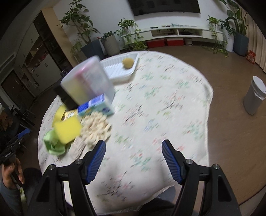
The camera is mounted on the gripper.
### Depth-wise, the surface at <137, 91> or the blue-and-white carton near <96, 106>: which comes first?
(A) the surface at <137, 91>
(B) the blue-and-white carton near <96, 106>
(B)

### Which is the far one, the white ribbed tray near <119, 71> or the surface at <63, 108>?
(A) the white ribbed tray near <119, 71>
(B) the surface at <63, 108>
(A)

### distance camera the surface at <210, 143>
(A) 0.77 m
(B) 0.51 m
(C) 0.34 m
(D) 1.15 m
(B)

### how far the white ribbed tray near <119, 71> from the blue-and-white carton near <96, 106>
(A) 0.22 m
(B) 0.33 m
(A)

### depth from camera for the surface at <204, 57>
(A) 1.06 m
(B) 2.28 m
(A)

### I want the one farther from the camera, the surface at <58, 53> or the surface at <193, 49>.
(A) the surface at <58, 53>
(B) the surface at <193, 49>
(A)

### How far does the surface at <133, 97> lie from the point of view of this shot?
(A) 0.26 m
(B) 0.36 m
(A)

### Estimate the distance that separates the surface at <63, 108> and the surface at <210, 143>.
(A) 0.79 m
(B) 4.85 m
(C) 2.65 m
(D) 1.45 m
(A)

